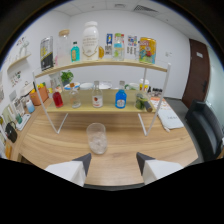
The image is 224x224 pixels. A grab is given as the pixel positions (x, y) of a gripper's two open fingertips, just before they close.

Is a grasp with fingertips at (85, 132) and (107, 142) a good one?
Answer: Yes

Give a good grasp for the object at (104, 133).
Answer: [[85, 136], [108, 133]]

